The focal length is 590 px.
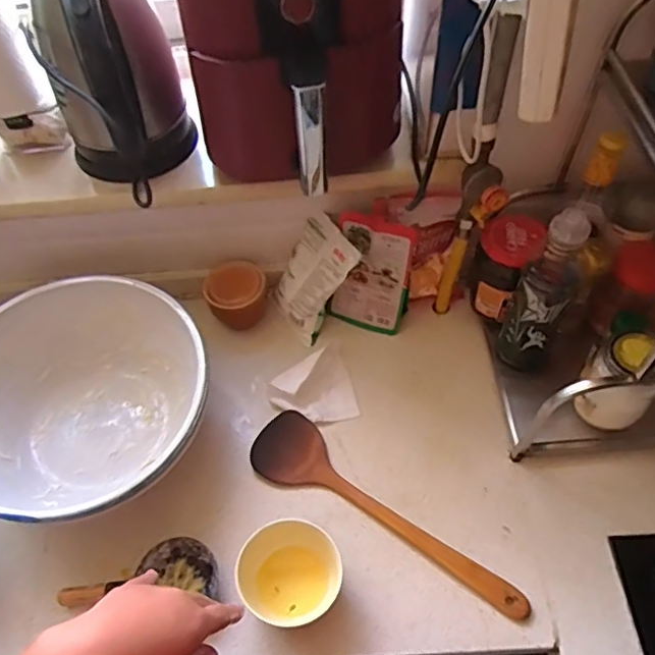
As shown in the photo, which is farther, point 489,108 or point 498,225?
point 498,225

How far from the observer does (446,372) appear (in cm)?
82.8

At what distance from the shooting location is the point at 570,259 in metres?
0.672

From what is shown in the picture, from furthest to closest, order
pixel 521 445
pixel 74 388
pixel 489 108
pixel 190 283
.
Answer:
pixel 190 283
pixel 74 388
pixel 521 445
pixel 489 108

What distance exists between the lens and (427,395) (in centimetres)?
80.7

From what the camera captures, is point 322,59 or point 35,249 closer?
point 322,59

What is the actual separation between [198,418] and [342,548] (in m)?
0.229

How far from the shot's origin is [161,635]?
38.7 centimetres

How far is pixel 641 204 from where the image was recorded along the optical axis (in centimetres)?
76.2

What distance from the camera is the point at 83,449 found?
0.760m

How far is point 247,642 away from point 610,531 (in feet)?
1.433

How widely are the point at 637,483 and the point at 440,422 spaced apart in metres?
0.248

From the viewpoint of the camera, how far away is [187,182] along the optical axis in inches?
31.36

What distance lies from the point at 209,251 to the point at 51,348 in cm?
26.3

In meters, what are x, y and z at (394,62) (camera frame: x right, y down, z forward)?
(0.073, -0.287, 0.693)

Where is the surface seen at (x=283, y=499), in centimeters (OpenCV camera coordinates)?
(-5.5, 21.5, 71.6)

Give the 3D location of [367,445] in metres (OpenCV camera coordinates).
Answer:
(0.052, 0.156, 0.763)

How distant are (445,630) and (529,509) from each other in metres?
0.178

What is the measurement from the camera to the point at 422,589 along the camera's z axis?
0.647 meters

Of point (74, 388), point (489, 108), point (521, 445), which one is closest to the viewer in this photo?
point (489, 108)

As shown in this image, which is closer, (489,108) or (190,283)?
(489,108)

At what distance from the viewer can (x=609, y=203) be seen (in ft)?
2.529

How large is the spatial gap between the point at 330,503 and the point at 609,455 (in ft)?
1.172
